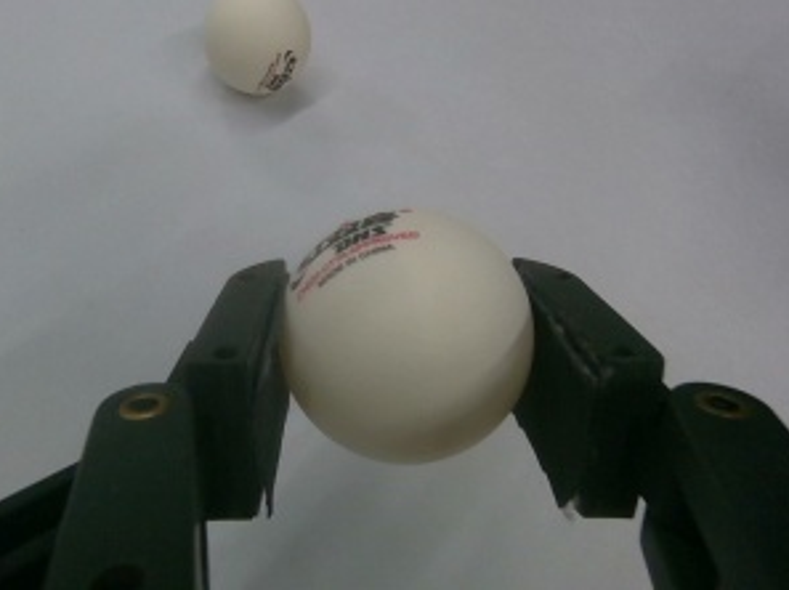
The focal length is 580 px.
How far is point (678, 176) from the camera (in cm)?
25.7
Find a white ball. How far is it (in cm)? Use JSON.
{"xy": [259, 27], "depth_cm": 19.9}
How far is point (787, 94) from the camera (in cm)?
31.2
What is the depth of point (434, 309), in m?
0.07
